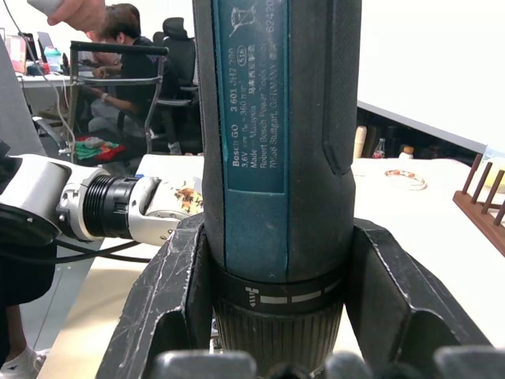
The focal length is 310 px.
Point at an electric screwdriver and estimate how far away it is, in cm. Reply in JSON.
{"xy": [278, 100], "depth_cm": 6.0}
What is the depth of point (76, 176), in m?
0.27
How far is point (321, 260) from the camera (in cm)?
7.1
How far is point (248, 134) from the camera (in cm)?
6.3
